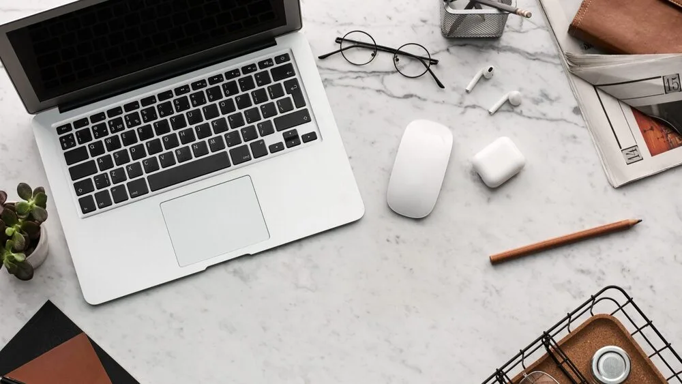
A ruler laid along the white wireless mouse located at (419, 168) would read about eleven centimetres.
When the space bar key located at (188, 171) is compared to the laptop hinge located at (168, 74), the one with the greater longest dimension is the laptop hinge.
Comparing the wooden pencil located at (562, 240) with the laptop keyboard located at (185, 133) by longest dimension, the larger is the laptop keyboard.
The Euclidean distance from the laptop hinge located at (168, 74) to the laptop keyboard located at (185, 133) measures seven centimetres.
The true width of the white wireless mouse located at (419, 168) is six centimetres.
